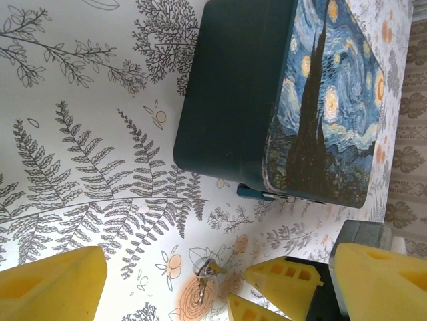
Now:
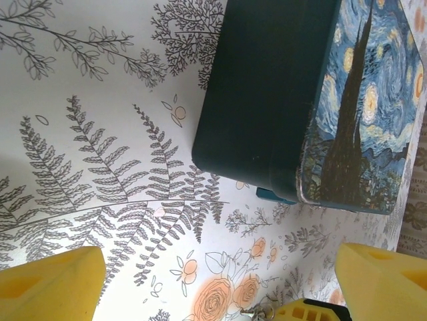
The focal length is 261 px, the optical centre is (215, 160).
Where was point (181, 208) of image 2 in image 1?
[165, 205]
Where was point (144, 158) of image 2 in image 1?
[128, 158]
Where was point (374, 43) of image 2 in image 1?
[330, 51]
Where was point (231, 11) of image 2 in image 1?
[205, 25]
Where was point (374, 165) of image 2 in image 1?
[340, 160]
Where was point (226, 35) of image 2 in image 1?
[201, 46]
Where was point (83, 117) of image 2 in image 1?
[70, 120]
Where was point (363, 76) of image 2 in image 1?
[322, 80]
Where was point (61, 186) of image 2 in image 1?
[50, 183]
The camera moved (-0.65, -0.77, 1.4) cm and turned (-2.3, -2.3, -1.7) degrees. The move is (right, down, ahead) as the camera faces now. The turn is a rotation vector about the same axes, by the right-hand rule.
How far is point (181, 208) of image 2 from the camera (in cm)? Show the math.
In image 1: (165, 205)
Lens distortion: small
With the camera's turn undone = (165, 205) rotated by (2.3, 2.3, 1.7) degrees = (175, 193)
Parallax in y = 193 - 208 = -15 px
Pixels from centre = 193 - 160 = 33 px
Depth = (focal length * move down - pixels from centre * move ahead) / parallax = (261 * (-0.77) - 33 * 1.4) / (-15) = (-200.97 - 46.2) / (-15) = -247.17 / (-15) = 16.5 cm
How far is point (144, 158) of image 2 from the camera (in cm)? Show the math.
In image 1: (128, 158)
Lens distortion: small
With the camera's turn undone = (128, 158) rotated by (2.3, 2.3, 1.7) degrees = (140, 145)
Parallax in y = 145 - 158 = -13 px
Pixels from centre = 145 - 160 = -15 px
Depth = (focal length * move down - pixels from centre * move ahead) / parallax = (261 * (-0.77) - (-15) * 1.4) / (-13) = (-200.97 - (-21)) / (-13) = -179.97 / (-13) = 13.8 cm
